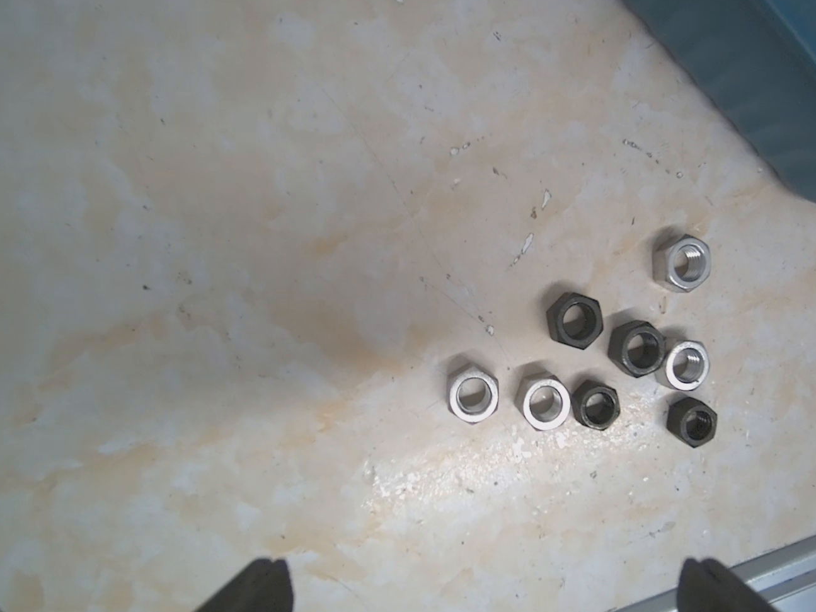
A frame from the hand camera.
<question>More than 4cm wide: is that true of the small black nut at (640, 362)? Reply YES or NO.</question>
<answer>NO</answer>
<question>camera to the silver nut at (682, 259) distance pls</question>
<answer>21.4cm</answer>
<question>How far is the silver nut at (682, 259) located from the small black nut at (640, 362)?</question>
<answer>5.4cm</answer>
